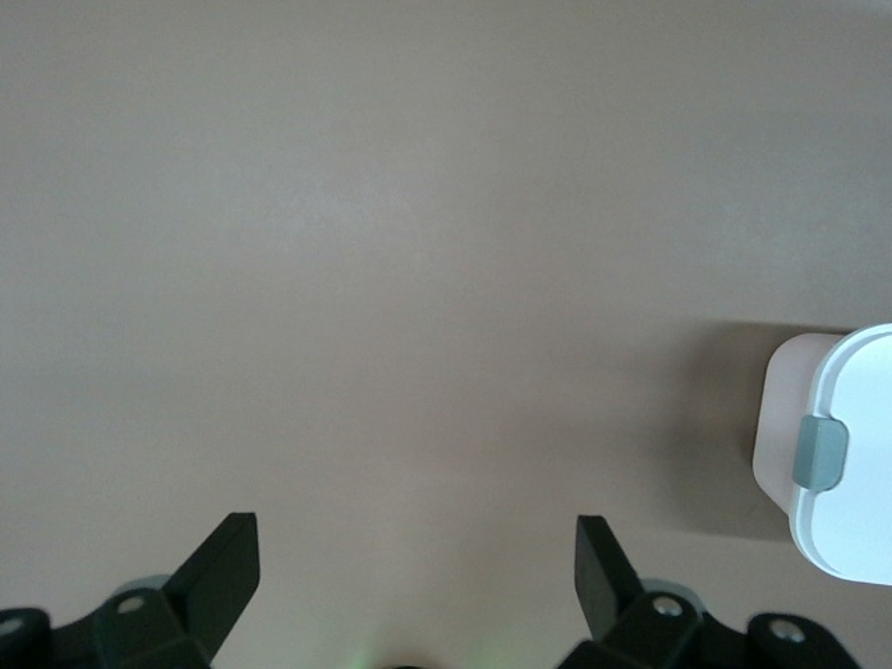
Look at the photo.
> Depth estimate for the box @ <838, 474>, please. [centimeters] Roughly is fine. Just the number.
47
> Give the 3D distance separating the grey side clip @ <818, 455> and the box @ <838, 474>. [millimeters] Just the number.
26
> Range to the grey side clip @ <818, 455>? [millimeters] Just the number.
467
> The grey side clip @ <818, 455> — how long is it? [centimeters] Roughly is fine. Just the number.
7
